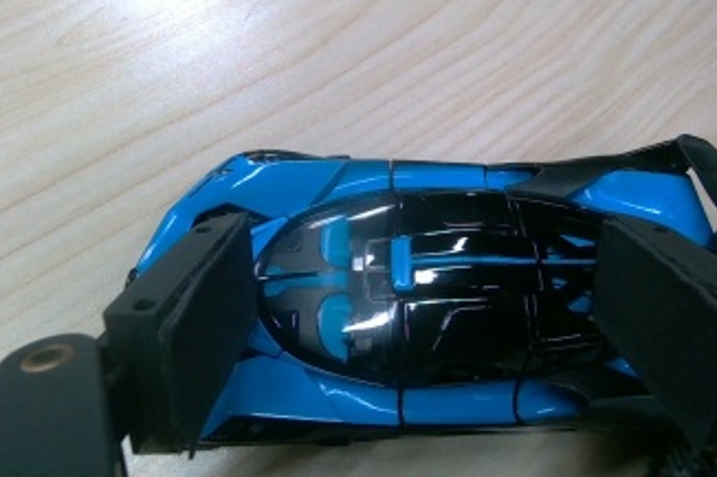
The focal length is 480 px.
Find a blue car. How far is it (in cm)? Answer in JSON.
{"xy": [425, 333], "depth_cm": 9.8}
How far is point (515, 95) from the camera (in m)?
0.17
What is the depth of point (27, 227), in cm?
13.1
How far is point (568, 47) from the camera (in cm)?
17.9
